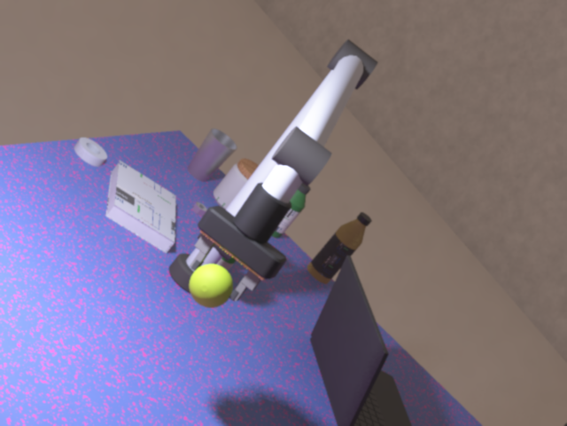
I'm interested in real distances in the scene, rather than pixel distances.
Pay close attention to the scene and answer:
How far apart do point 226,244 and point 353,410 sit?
0.499 m

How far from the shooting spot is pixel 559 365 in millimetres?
6245

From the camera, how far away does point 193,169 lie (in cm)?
313.4

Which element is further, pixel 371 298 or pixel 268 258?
pixel 371 298

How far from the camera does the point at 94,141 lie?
2.947 meters

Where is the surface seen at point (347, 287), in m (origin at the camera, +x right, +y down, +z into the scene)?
(0.118, 0.136, 2.745)

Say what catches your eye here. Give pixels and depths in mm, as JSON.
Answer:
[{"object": "laptop", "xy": [354, 358], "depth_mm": 2641}]

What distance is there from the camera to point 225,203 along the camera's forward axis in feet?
10.143

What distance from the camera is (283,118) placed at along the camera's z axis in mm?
6465

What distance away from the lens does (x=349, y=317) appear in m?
2.705

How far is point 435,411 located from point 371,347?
1.505ft

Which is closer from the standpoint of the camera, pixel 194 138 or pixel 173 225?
pixel 173 225

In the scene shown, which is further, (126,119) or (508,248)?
(508,248)

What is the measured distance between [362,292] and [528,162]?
4036 mm

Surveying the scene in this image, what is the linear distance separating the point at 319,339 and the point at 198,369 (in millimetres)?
400

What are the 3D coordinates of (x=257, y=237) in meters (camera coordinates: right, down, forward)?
(-0.039, 0.037, 2.238)

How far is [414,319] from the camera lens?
5.569 meters

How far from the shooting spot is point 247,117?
6.165 m
